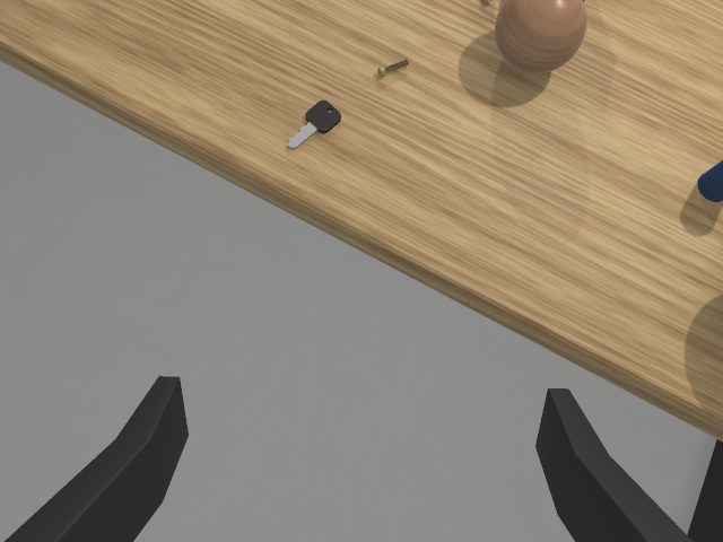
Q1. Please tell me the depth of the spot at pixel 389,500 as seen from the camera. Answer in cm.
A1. about 115.3 centimeters

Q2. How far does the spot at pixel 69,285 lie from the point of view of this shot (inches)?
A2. about 48.3 inches

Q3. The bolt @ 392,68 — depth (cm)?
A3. about 39.1 centimeters

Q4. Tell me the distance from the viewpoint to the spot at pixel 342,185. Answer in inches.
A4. about 14.5 inches

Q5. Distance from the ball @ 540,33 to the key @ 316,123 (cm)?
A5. about 14.6 centimeters

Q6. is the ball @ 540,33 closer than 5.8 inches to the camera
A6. no

